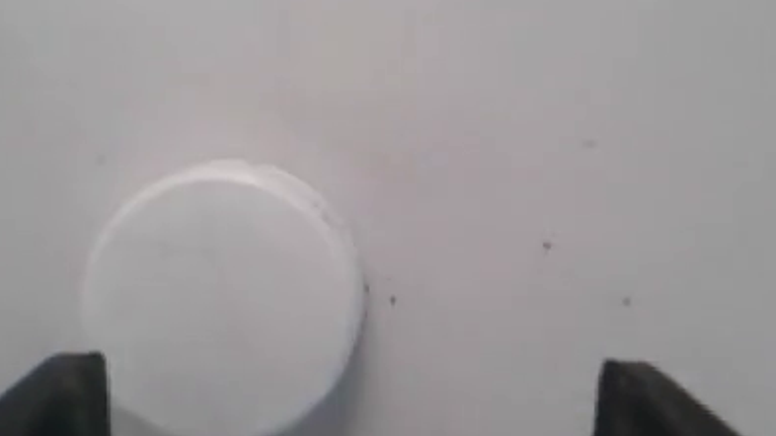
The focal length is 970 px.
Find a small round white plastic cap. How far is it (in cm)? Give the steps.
Position in the image: (228, 298)
Edges: (164, 177), (286, 429)
Apparent size = sqrt((286 - 164)^2 + (429 - 177)^2) = 280 px
Actual size ≈ 4.4 cm
Distance = focal length * actual size / apparent size = 970 * 4.4 / 280 = 15.2 cm
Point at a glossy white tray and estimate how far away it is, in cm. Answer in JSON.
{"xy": [672, 38], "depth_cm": 15.3}
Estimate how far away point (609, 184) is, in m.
0.155
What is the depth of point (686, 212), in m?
0.154
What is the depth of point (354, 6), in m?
0.158
